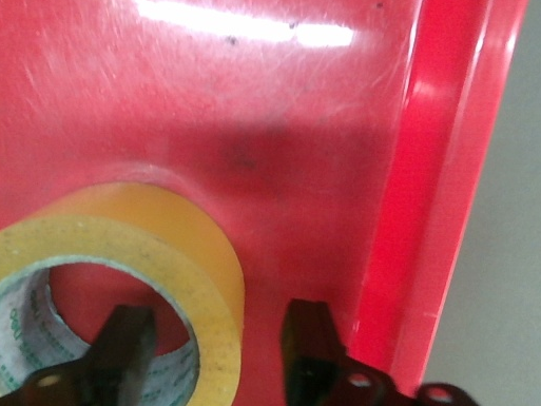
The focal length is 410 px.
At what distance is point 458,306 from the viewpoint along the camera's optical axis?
0.198 meters

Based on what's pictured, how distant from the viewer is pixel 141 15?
156 mm

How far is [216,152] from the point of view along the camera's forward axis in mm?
173

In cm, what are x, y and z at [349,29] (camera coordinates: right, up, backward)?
(3.1, 6.9, -16.0)

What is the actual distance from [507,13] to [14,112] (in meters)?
0.191

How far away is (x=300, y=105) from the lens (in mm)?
168

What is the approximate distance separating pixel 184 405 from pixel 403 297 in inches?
3.83

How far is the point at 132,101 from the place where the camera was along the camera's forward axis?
0.166 meters

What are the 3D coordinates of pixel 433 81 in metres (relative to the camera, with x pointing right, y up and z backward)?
(0.062, 0.046, -0.156)

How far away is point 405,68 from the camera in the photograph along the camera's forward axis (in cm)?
16.5

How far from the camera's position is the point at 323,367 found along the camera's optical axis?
11.6 centimetres

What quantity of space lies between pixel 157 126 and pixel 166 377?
0.367 ft

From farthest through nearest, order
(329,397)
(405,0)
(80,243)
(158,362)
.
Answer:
(158,362), (405,0), (80,243), (329,397)

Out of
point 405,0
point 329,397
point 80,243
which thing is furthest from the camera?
point 405,0

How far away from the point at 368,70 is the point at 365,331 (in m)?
0.115

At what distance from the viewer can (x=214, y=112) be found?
0.168 m

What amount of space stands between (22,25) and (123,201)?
8.4 centimetres

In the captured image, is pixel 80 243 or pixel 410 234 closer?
pixel 80 243

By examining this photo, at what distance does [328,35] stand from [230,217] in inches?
3.39

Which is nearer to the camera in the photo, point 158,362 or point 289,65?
point 289,65

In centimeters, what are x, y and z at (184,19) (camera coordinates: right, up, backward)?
(-3.4, 7.3, -15.7)

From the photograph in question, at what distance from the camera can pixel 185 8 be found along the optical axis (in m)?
0.156

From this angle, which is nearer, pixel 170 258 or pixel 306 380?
pixel 306 380
